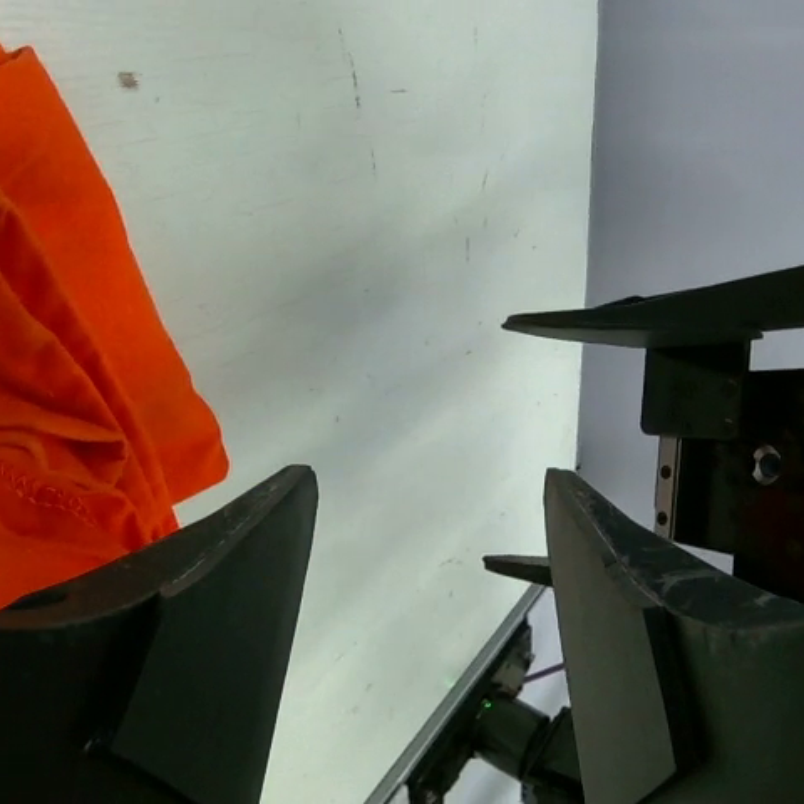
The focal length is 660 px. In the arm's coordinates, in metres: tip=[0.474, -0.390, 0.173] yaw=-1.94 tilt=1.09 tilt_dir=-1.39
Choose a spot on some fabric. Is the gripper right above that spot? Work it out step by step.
Fabric: at (71, 427)
Spot straight below the gripper: (118, 385)
Offset right in the image ≈ -0.029 m
Offset up in the image ≈ 0.002 m
Image right, in the arm's axes = (cos(yaw), sin(yaw)) = (cos(-1.94), sin(-1.94)) = (-0.361, -0.933)
Image up, in the arm's axes = (-sin(yaw), cos(yaw)) = (0.933, -0.361)
Move = offset right × image right + offset up × image up = -0.029 × (-0.361, -0.933) + 0.002 × (0.933, -0.361) = (0.012, 0.026) m
Target = tip + move = (0.474, -0.390) + (0.012, 0.026) = (0.486, -0.364) m
Distance to move = √(0.012² + 0.026²) = 0.029 m
Lined up (within 0.02 m)? 0.029 ≥ 0.02, so no
